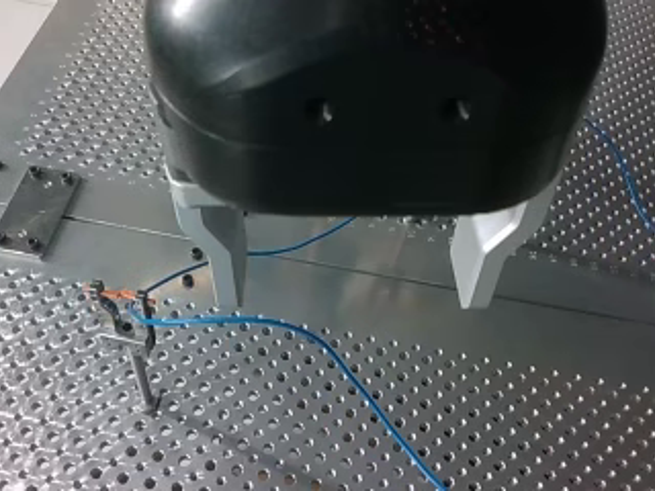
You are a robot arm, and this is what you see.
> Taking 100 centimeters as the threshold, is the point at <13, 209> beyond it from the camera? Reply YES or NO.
NO
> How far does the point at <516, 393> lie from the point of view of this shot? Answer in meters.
0.526 meters
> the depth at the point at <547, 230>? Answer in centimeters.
63.9 centimeters
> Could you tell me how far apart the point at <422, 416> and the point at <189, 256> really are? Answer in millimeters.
249 millimeters
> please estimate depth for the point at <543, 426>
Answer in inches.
20.2 inches
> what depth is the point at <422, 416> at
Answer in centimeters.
50.4 centimeters
